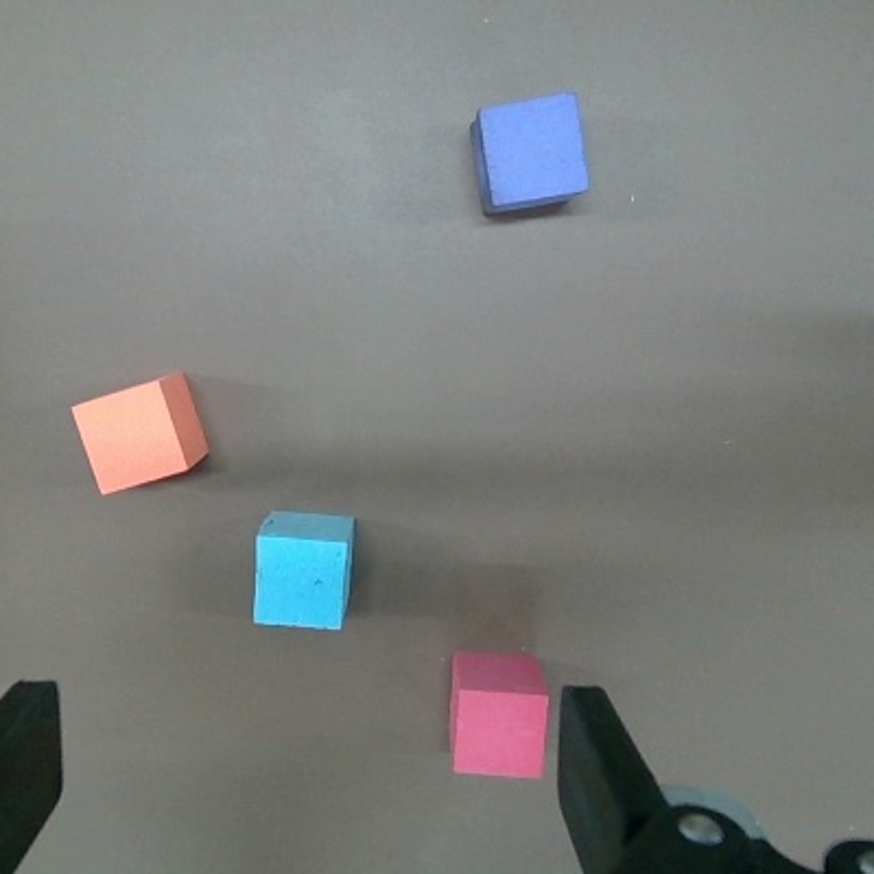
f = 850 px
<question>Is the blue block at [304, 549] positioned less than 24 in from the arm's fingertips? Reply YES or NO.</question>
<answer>YES.</answer>
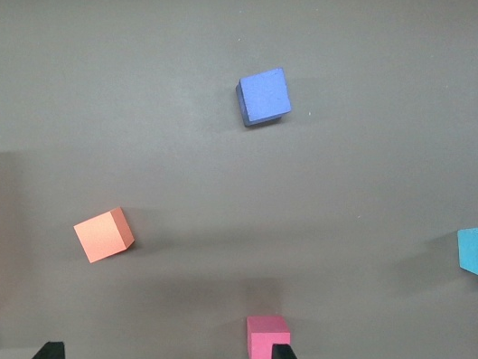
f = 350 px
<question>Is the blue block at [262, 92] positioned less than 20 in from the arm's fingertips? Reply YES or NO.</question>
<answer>YES.</answer>
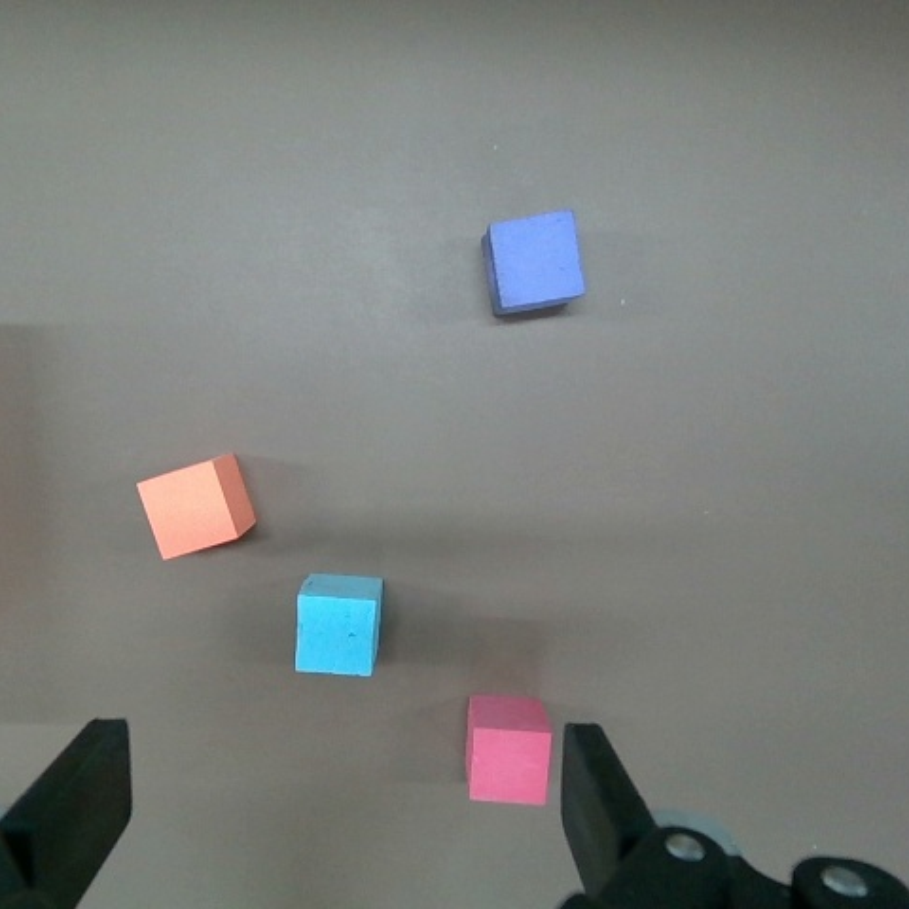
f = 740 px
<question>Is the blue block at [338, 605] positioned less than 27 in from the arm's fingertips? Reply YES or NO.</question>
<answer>YES.</answer>
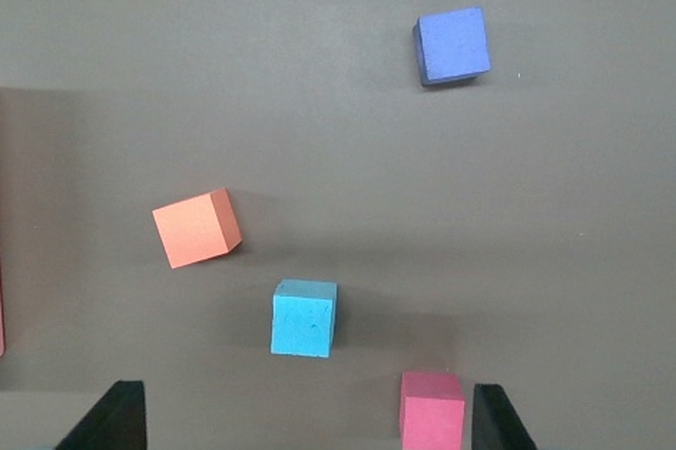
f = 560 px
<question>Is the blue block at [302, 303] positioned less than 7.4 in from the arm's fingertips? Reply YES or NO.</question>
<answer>NO.</answer>
